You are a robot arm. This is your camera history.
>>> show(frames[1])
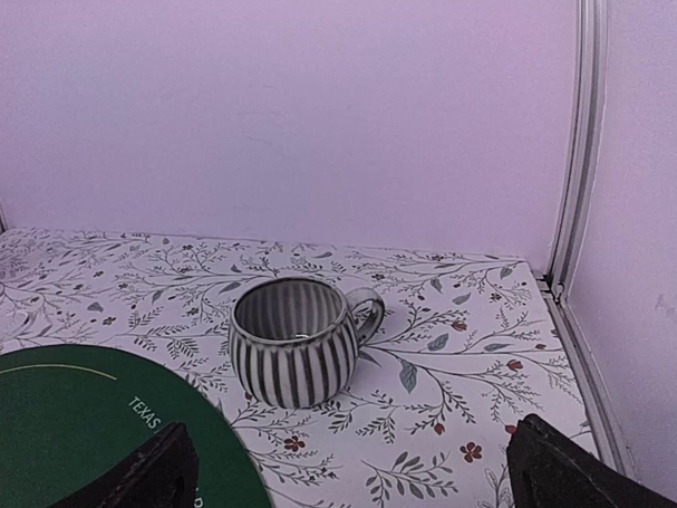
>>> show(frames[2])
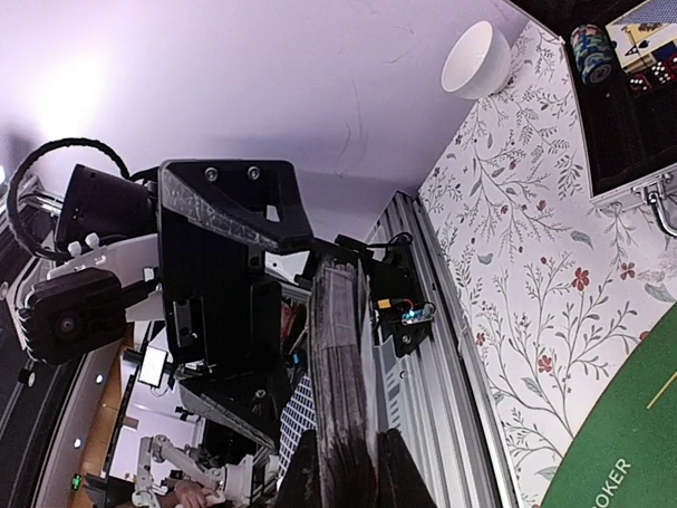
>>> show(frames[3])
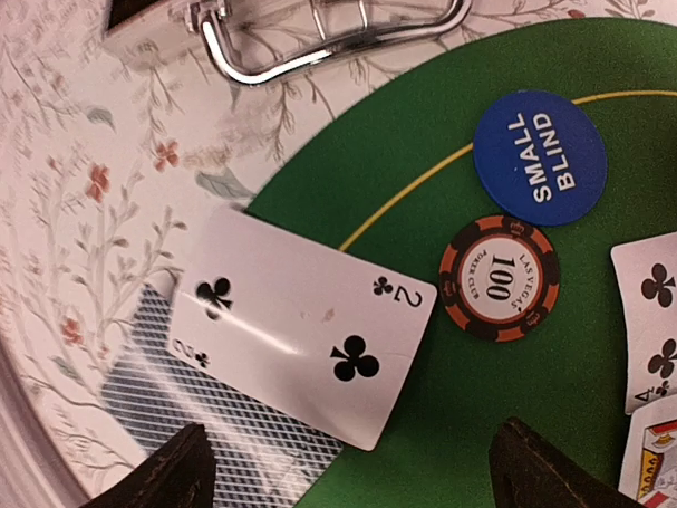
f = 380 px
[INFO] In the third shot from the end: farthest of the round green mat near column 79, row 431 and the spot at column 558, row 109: the spot at column 558, row 109
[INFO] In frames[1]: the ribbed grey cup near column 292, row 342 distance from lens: 9.5 in
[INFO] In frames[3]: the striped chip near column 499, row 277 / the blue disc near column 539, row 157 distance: 1.7 in
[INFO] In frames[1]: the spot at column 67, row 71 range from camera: 19.8 in
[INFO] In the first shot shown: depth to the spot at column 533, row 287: 16.4 in
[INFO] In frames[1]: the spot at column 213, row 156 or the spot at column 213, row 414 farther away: the spot at column 213, row 156
